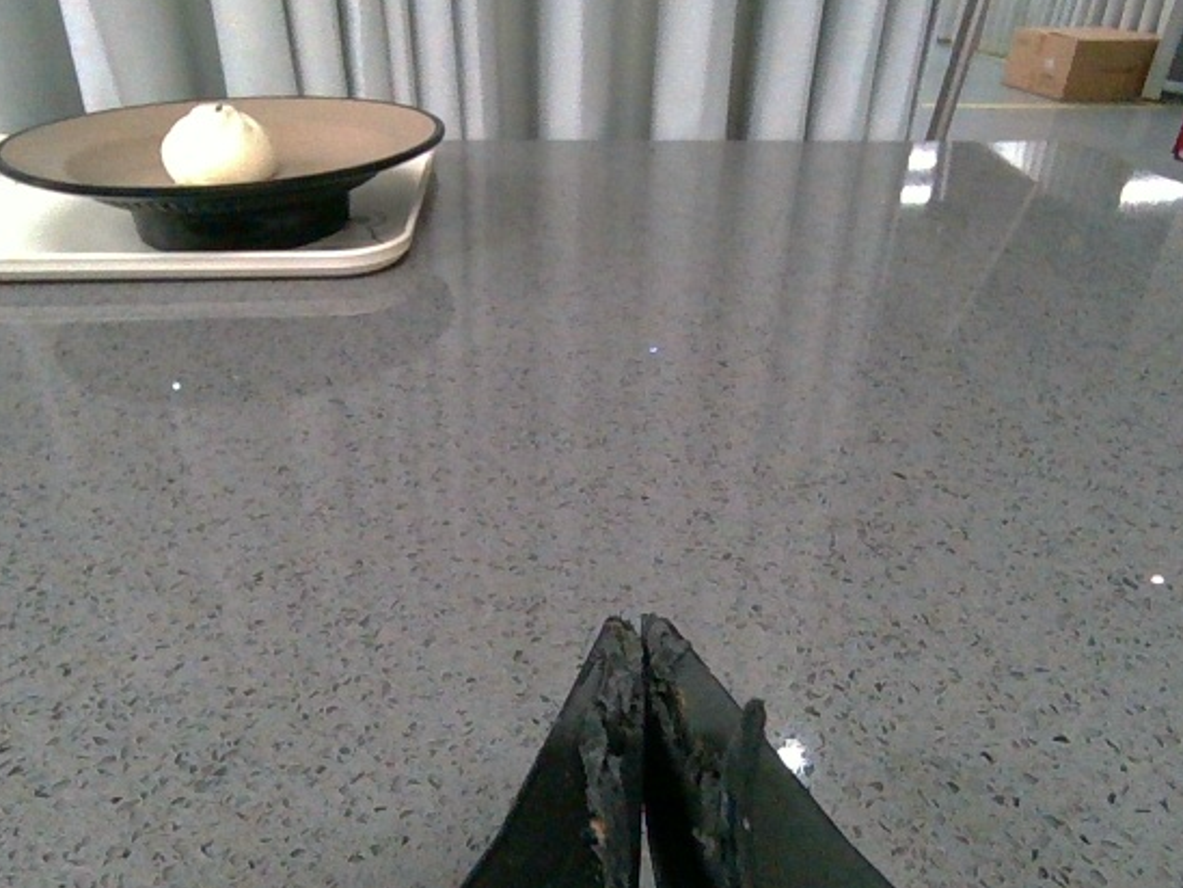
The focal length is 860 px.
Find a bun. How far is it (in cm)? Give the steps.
Location: (216, 145)
Edges: (160, 147), (268, 140)
Span in the image = sqrt((268 - 160)**2 + (147 - 140)**2) = 108 px
True span ~ 5.5 cm
Depth = focal length * true span / span in the image = 860 * 5.5 / 108 = 43.8 cm
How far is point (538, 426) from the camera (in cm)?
29.5
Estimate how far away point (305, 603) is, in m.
0.21
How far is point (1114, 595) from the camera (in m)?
0.22
